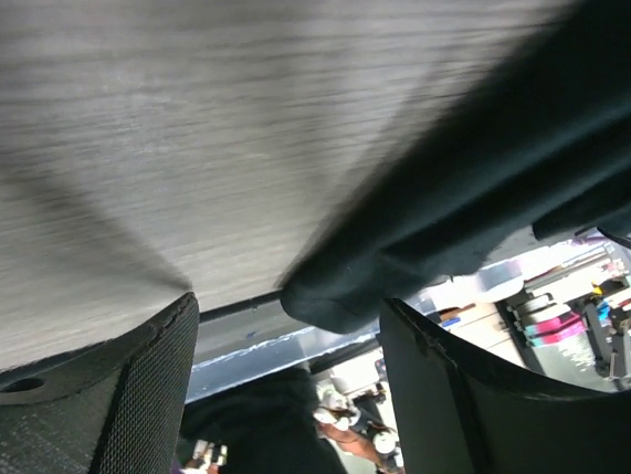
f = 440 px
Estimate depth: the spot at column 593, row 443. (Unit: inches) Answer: 1.9 in
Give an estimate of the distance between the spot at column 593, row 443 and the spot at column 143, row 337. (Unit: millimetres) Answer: 89 mm
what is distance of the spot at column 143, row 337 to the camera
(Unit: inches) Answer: 4.0 in
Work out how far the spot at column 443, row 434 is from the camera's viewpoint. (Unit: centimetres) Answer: 8.7 cm
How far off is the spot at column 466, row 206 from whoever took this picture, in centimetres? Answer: 12.0 cm
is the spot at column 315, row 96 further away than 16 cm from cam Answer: no
